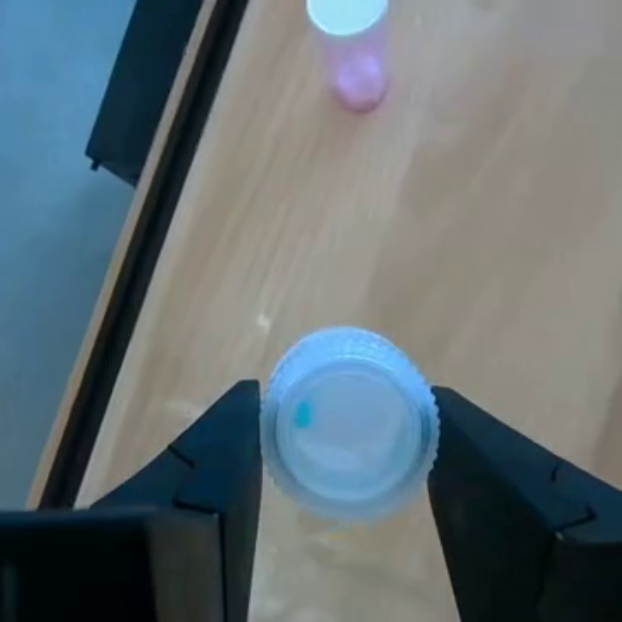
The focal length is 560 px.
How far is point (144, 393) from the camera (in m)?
0.245
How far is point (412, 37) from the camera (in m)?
0.235
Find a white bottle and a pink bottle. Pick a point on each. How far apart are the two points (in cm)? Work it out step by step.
White bottle: at (348, 424), depth ≈ 9.6 cm
Pink bottle: at (348, 50), depth ≈ 19.8 cm
Gap across the image ≈ 11.3 cm
Depth gap = 19.8 − 9.6 = 10.2 cm
Straight-line distance = √(gap across the image² + depth gap²) = √(11.3² + 10.2²) = 15.2 cm
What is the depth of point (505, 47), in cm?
22.9
